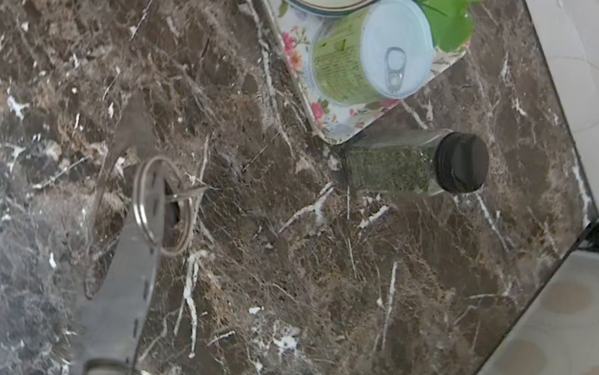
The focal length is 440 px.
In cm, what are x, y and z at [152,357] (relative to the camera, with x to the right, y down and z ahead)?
(-11.9, 12.9, 33.5)

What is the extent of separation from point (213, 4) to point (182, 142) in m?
0.109

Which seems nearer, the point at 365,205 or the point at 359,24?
the point at 359,24

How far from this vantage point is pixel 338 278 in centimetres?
44.5

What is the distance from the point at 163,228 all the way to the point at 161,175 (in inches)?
1.60

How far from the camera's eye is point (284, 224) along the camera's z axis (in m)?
0.404

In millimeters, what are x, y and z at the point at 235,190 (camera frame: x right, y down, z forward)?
(-57, 2, 371)

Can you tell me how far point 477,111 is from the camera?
1.792 ft

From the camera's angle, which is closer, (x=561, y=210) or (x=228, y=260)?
(x=228, y=260)

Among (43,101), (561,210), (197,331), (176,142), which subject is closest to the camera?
(43,101)

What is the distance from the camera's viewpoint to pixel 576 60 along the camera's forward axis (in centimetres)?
62.6

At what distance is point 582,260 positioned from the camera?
0.750 metres

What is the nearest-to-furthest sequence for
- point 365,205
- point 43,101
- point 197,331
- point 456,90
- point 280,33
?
point 43,101
point 197,331
point 280,33
point 365,205
point 456,90

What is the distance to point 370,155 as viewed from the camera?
0.415 meters

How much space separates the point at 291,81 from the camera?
397 millimetres

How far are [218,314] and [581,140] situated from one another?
1.778 feet

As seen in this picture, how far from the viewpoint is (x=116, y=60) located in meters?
0.302

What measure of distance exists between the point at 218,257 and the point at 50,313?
142 millimetres

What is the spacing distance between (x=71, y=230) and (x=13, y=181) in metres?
0.053

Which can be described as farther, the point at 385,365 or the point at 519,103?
the point at 519,103

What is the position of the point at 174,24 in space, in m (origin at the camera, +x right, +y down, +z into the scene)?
(-0.098, -0.120, 0.329)

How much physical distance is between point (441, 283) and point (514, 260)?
0.392ft

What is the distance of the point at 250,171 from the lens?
37.8 centimetres
